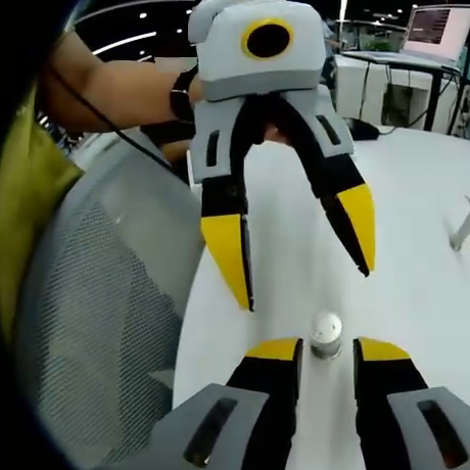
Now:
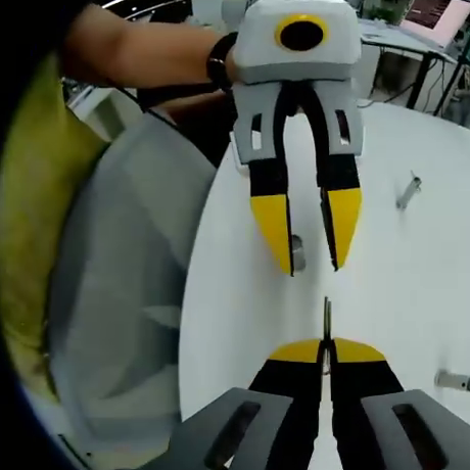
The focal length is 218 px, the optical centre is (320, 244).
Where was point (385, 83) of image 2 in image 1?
[393, 120]
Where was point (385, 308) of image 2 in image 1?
[456, 383]
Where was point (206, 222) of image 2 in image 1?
[204, 282]
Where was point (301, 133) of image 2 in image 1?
hidden
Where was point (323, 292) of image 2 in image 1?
hidden
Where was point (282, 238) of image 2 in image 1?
moved
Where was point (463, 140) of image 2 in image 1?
out of view
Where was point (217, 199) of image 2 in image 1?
hidden
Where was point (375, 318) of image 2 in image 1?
hidden
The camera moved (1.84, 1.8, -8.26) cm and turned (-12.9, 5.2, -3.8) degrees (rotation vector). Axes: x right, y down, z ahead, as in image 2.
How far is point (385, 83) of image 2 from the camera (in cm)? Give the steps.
In image 1: (393, 120)
Lens distortion: too large to triangulate
Depth ~ 176.0 cm
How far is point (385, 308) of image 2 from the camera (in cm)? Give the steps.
In image 1: (456, 383)
Lens distortion: too large to triangulate
Depth ~ 25.2 cm
